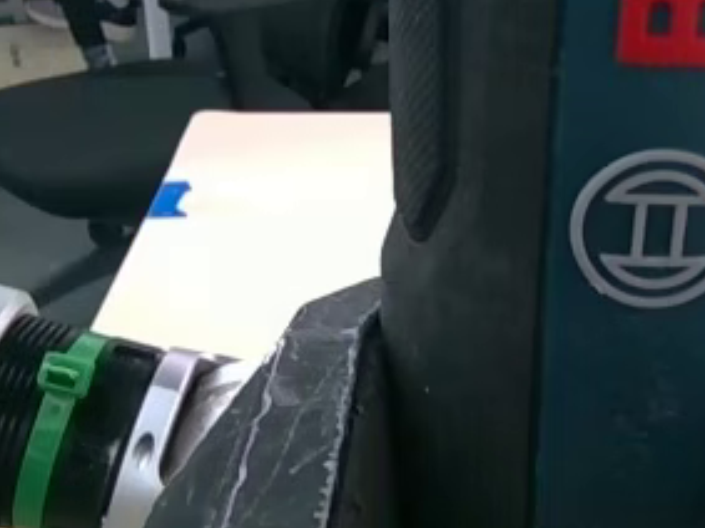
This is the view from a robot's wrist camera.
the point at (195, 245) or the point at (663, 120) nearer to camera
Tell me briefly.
It looks like the point at (663, 120) is nearer.
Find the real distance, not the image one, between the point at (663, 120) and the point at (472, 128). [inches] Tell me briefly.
I get 0.5 in.
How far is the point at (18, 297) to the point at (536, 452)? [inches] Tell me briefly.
The distance is about 9.7 in.
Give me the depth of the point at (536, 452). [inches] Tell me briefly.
Depth: 2.8 in.
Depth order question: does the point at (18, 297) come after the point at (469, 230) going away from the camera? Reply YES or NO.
YES
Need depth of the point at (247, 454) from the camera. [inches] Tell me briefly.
The depth is 2.7 in.
